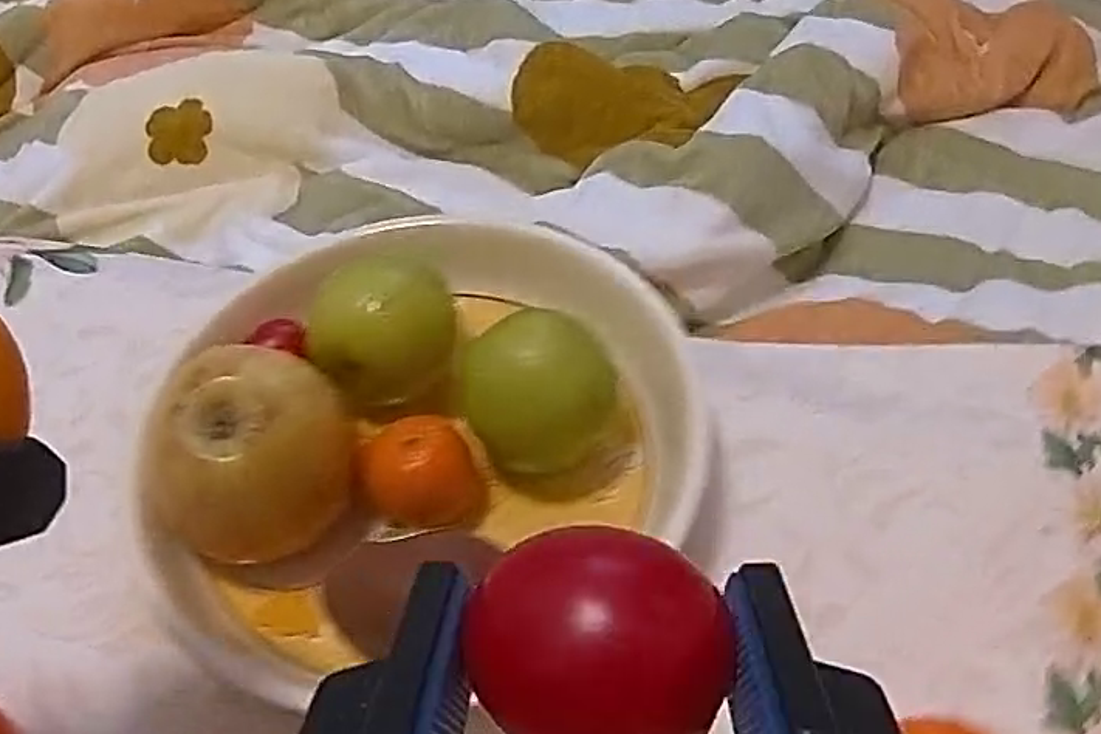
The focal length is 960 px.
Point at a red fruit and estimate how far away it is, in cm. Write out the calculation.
Position in the image: (593, 641)
Edge pixels: (477, 587), (716, 711)
Size in the image = sqrt((716 - 477)^2 + (711 - 587)^2) = 269 px
Actual size ≈ 3.1 cm
Distance = focal length * actual size / size in the image = 960 * 3.1 / 269 = 11.1 cm
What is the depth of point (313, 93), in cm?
76.4
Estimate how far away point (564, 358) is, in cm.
29.7
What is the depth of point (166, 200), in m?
0.74
